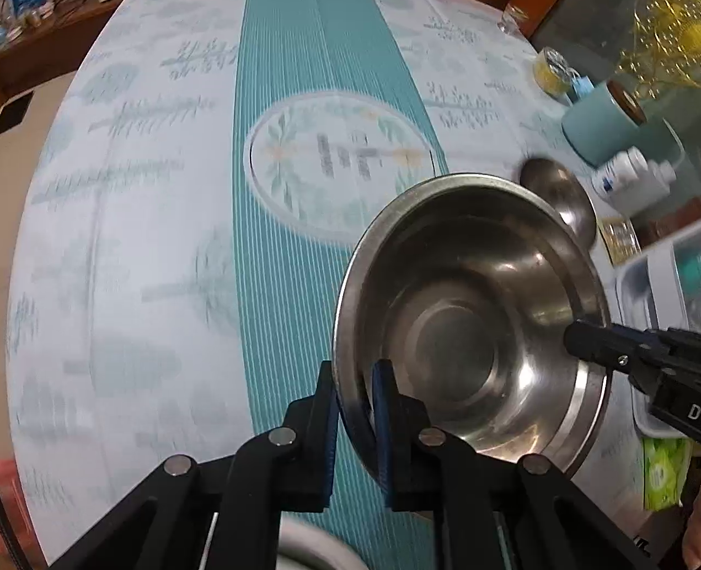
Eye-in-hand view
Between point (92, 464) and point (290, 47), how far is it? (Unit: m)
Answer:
Approximately 0.521 m
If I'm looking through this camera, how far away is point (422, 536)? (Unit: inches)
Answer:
Approximately 9.3 in
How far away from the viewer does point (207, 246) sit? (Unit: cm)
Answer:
Approximately 27.3 cm
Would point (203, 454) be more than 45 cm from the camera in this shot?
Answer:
No
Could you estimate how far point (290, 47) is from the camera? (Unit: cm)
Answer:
Approximately 37.1 cm
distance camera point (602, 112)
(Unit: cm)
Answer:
Approximately 36.7 cm
